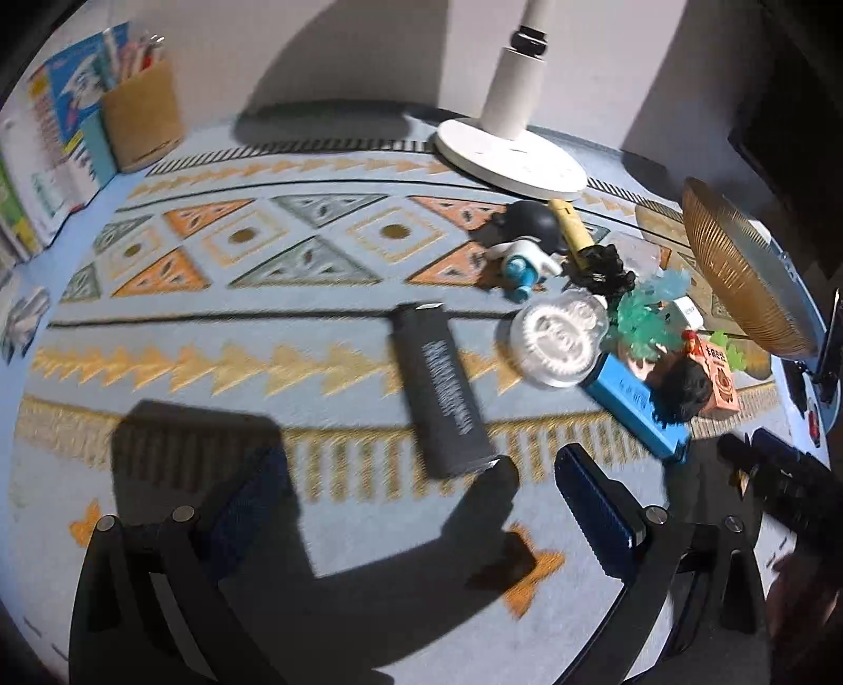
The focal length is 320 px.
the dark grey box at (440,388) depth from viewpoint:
13.4 cm
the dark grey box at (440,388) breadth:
2.9 cm
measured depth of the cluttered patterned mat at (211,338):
13.9 cm
